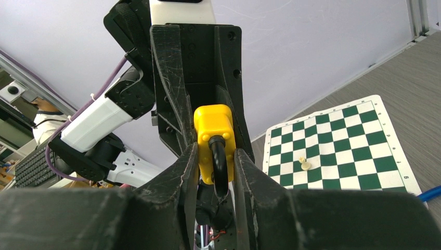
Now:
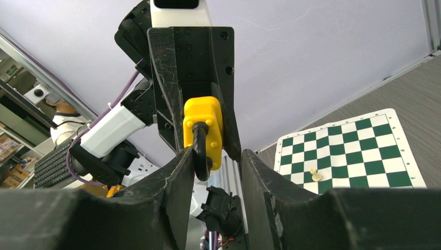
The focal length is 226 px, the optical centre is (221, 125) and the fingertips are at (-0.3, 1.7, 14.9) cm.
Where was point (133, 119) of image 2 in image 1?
[119, 111]
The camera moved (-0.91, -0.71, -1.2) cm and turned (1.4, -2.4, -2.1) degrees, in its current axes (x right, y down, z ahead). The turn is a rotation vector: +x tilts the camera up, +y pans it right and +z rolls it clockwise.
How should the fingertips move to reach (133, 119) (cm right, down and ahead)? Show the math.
In image 1: (119, 111)
Lens distortion: small
Corrected for the turn = (119, 111) rotated by (-1.4, 2.4, 2.1) degrees = (131, 113)
Parallax in y = 113 - 119 = -6 px, too small to triangulate
Estimated depth ≈ 37.0 cm
Right of the camera = (x - centre x) * depth / focal length = (133 - 221) * 37.0 / 226 = -14.4 cm
Down from the camera = (y - centre y) * depth / focal length = (119 - 125) * 37.0 / 226 = -1.0 cm
From the fingertips = (right, down, depth) - fingertips = (-14.4, -1.0, 37.0) - (-0.3, 1.7, 14.9) = (-14.1, -2.7, 22.1) cm
Between the fingers? no
